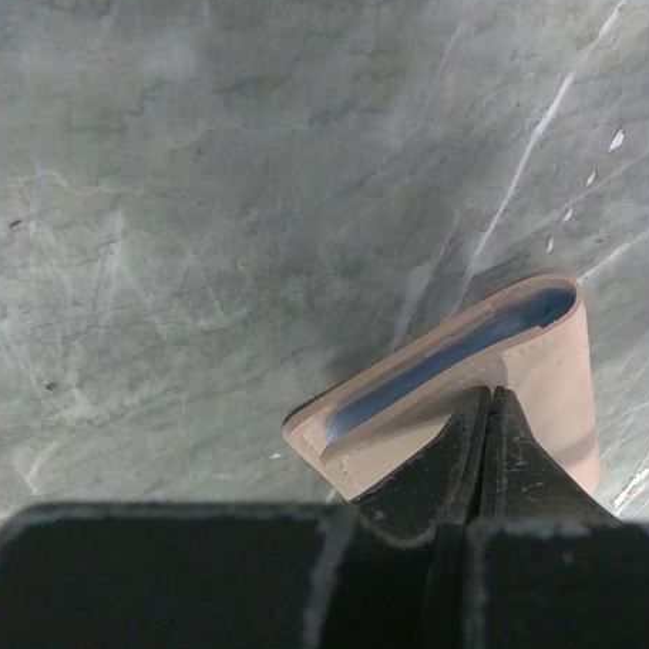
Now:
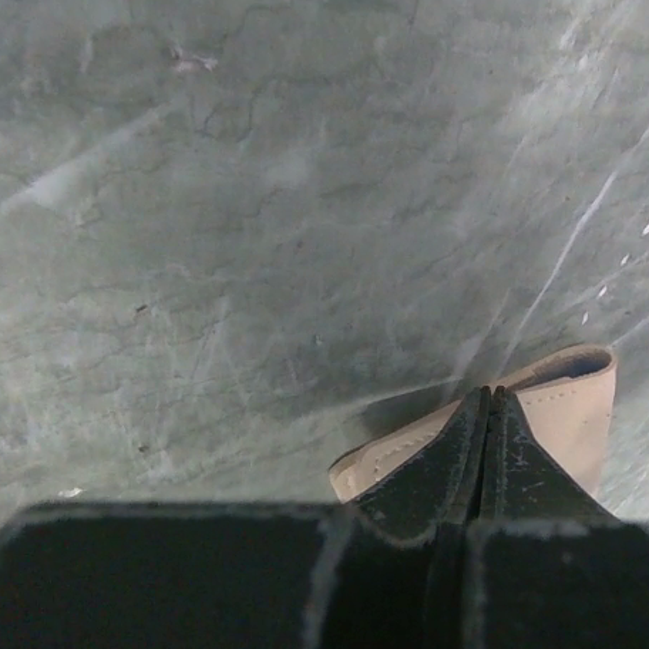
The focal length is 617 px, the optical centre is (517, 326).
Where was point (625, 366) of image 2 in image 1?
[600, 301]
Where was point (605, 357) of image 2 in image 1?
[576, 291]
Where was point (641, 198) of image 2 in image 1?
[604, 106]
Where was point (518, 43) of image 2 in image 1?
out of view
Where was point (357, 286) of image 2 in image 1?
[278, 203]
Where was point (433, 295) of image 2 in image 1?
[370, 215]
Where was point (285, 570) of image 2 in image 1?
on the gripper
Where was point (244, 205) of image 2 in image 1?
[122, 100]
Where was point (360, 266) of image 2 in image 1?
[278, 179]
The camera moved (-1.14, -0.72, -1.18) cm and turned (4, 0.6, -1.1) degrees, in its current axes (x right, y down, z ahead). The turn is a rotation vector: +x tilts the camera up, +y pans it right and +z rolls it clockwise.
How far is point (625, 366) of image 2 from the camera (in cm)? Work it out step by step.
Match in image 1: (600, 301)
Lens distortion: small
Corrected for the turn = (600, 301) rotated by (-4, -0.6, 1.1) degrees = (593, 346)
Disparity in x = 593 - 625 = -32 px
Pixels from centre = 593 - 517 = 76 px
Depth = (focal length · move right - pixels from centre · move ahead) / disparity = (617 · (-1.14) - 76 · (-1.18)) / (-32) = (-703.38 - (-89.68)) / (-32) = -613.7 / (-32) = 19.2 cm
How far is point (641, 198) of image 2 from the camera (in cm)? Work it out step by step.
Match in image 1: (604, 106)
Lens distortion: small
Corrected for the turn = (604, 106) rotated by (-4, -0.6, 1.1) degrees = (599, 155)
Disparity in y = 155 - 198 = -43 px
Pixels from centre = 155 - 326 = -171 px
Depth = (focal length · move down - pixels from centre · move ahead) / disparity = (617 · (-0.72) - (-171) · (-1.18)) / (-43) = (-444.24 - 201.78) / (-43) = -646.02 / (-43) = 15.0 cm
